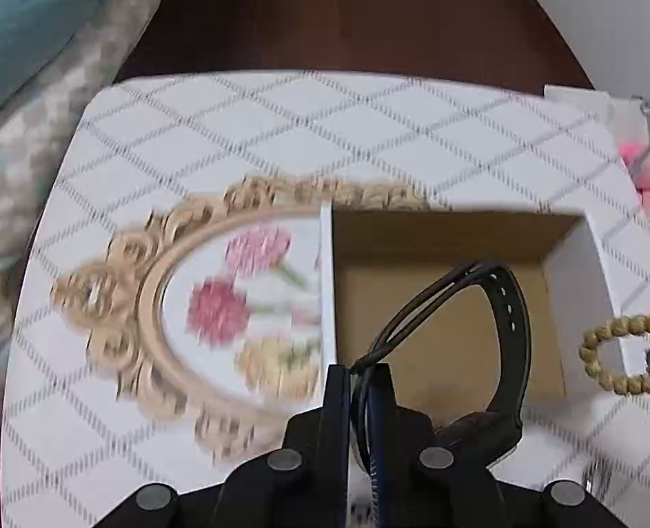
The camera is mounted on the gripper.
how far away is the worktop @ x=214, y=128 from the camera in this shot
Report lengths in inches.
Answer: 13.6 inches
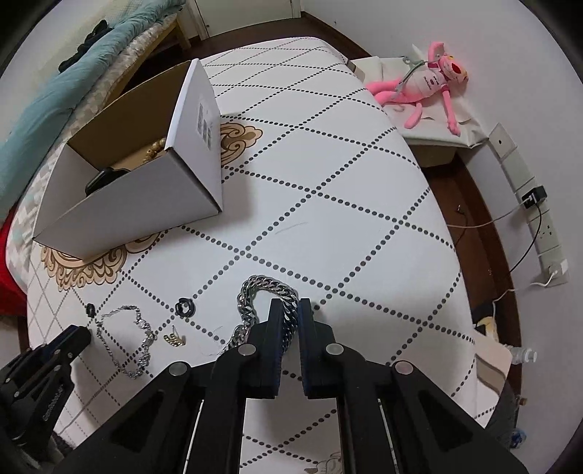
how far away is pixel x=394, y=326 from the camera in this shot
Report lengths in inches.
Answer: 4.7 inches
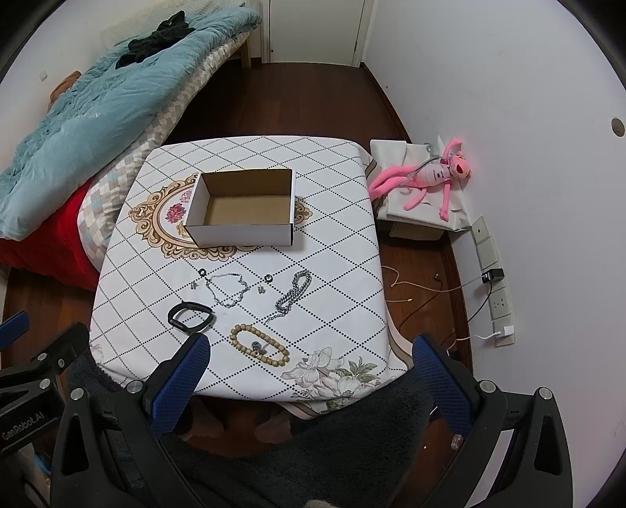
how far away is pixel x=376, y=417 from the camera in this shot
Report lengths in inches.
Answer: 11.4 inches
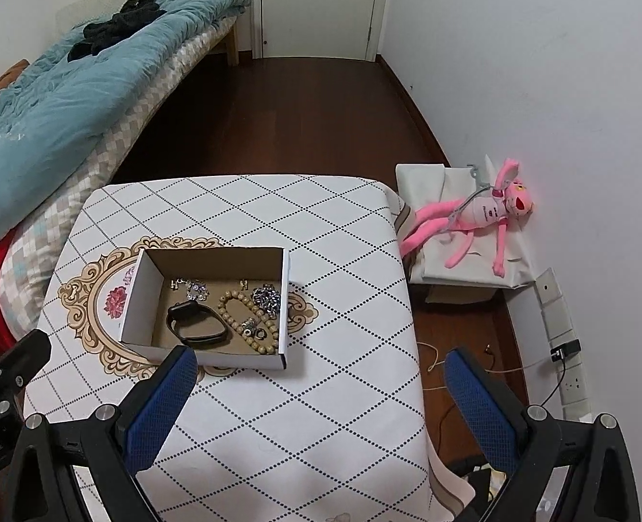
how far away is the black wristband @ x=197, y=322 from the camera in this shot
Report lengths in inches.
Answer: 13.3 inches
